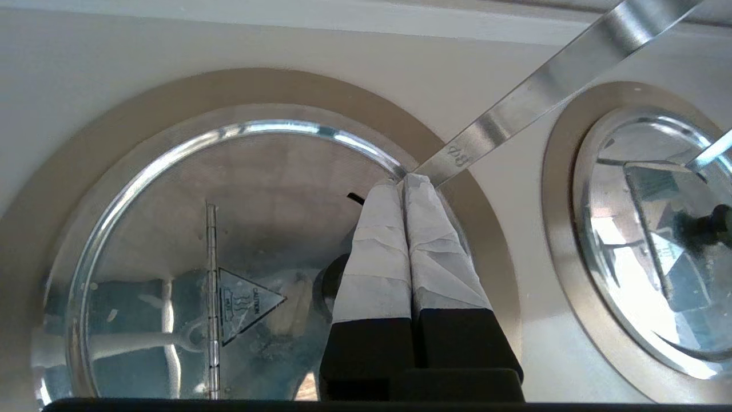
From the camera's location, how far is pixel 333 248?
0.805 feet

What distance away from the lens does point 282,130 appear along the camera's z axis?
0.842 ft

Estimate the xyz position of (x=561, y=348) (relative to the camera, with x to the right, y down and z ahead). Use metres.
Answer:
(0.144, 0.101, 0.271)

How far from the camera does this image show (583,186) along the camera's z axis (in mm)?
321

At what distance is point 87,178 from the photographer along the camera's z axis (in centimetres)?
21.1

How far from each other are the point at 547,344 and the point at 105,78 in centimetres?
35.1

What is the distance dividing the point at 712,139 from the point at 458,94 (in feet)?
0.94

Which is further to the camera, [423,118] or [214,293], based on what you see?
[423,118]

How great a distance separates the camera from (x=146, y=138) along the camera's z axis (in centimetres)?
22.7

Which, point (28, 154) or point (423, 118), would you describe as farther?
point (423, 118)

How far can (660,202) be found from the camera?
1.111 feet

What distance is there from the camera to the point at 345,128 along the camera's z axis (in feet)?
0.89

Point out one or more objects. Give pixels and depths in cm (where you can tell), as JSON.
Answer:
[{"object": "handle", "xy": [542, 86]}, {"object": "lid", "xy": [228, 228], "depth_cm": 23.1}]

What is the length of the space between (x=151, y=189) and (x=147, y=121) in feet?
0.14

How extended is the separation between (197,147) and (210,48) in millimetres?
79

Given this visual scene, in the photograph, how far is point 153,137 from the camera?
22.7cm

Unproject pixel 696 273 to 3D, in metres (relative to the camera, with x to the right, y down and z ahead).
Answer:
(0.288, 0.054, 0.321)
